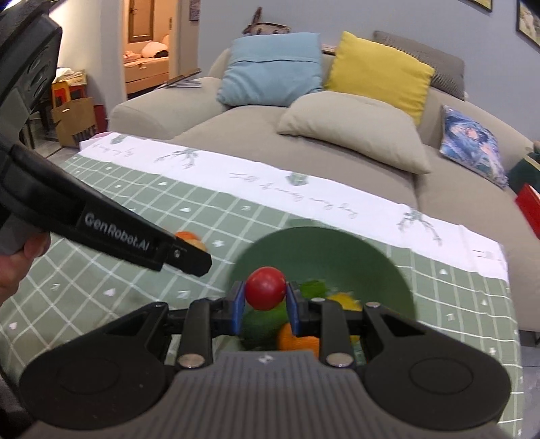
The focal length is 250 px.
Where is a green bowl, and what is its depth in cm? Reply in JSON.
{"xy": [304, 253], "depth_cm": 30.7}
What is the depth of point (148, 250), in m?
0.099
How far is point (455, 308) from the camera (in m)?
0.300
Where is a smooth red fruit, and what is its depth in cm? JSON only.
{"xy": [265, 284], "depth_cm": 13.8}
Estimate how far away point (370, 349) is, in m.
0.071
